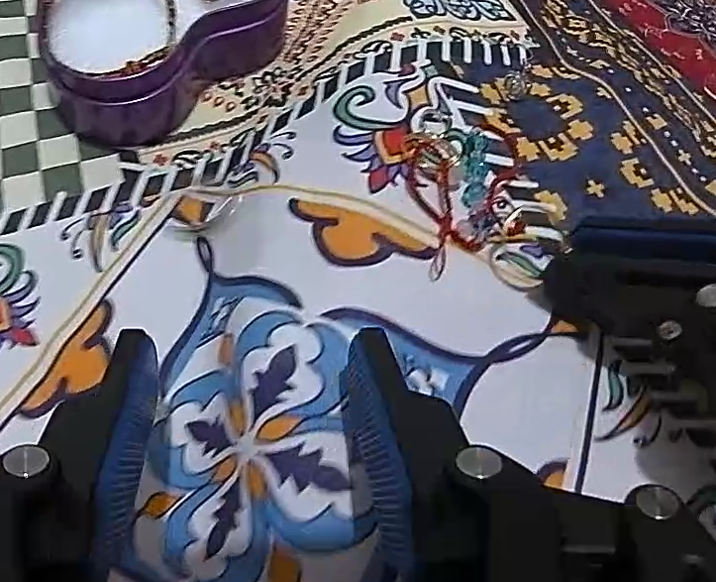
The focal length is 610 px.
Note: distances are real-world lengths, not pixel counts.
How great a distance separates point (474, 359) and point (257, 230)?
0.070 metres

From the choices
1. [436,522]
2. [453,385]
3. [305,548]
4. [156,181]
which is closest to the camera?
[436,522]

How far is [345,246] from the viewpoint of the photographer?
0.518 feet

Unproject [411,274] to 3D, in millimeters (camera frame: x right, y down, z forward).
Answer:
(14, -4, 156)

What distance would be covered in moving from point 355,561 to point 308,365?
0.047m

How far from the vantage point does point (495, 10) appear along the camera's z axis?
23.0 cm

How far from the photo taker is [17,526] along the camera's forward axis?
0.212ft

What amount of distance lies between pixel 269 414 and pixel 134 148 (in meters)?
0.120

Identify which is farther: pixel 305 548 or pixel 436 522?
pixel 305 548

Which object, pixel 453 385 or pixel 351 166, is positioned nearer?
pixel 453 385

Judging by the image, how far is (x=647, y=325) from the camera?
0.415 feet

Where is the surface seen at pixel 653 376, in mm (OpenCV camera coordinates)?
(74, 23, 138)

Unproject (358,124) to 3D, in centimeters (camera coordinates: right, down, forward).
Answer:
(0.1, -5.0, 18.0)

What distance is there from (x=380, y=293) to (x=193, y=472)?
0.064 metres

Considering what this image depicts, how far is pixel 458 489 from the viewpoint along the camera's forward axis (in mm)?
82

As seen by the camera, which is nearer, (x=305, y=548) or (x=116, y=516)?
(x=116, y=516)

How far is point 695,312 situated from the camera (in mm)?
118

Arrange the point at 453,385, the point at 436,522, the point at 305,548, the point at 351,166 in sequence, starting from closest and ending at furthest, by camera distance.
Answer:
the point at 436,522 → the point at 305,548 → the point at 453,385 → the point at 351,166

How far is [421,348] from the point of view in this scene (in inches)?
5.69

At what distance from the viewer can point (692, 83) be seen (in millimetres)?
252

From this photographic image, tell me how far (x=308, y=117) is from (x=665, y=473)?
0.149 meters

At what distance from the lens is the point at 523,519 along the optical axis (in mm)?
75

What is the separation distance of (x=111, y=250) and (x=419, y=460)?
13.0 centimetres
